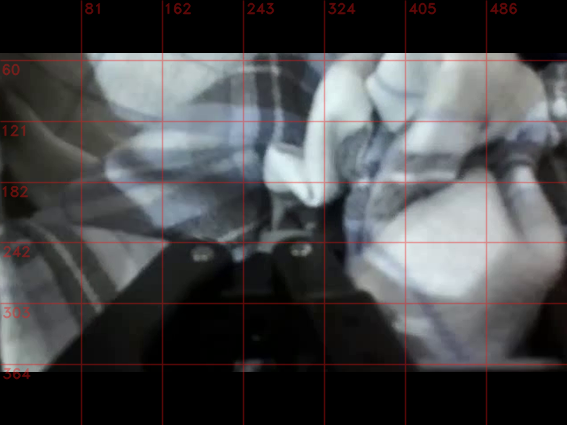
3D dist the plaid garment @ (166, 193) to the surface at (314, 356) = 6.4 cm
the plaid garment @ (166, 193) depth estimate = 14.4 cm
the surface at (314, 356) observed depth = 9.3 cm
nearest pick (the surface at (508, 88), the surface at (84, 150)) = the surface at (508, 88)
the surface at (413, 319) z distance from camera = 10.4 cm
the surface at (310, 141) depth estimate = 12.7 cm
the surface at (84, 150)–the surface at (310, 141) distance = 5.7 cm
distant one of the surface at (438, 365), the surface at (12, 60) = the surface at (12, 60)
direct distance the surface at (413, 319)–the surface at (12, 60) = 10.4 cm
